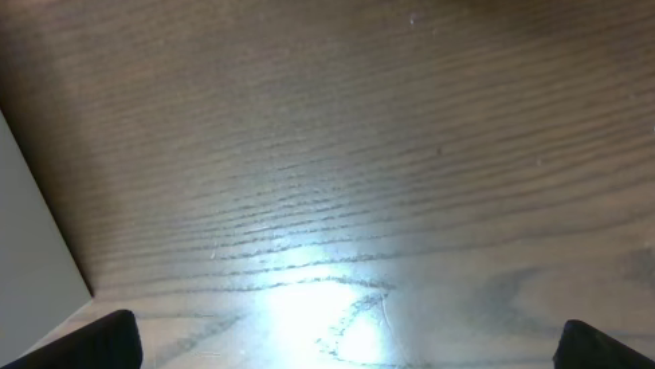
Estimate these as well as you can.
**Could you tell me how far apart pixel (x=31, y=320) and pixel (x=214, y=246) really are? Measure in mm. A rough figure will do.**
Close to 89 mm.

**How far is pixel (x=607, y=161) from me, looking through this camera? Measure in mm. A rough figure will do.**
201 mm, roughly.

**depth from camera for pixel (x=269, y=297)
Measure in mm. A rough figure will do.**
It's roughly 239 mm from the lens.

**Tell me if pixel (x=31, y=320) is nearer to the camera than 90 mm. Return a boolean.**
false

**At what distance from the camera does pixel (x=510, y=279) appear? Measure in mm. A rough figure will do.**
Looks like 221 mm.

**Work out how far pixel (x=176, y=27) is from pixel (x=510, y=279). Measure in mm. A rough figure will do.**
That's roughly 208 mm.

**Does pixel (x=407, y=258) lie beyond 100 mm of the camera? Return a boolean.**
true

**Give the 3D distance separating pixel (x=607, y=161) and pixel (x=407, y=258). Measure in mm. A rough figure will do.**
About 107 mm apart.

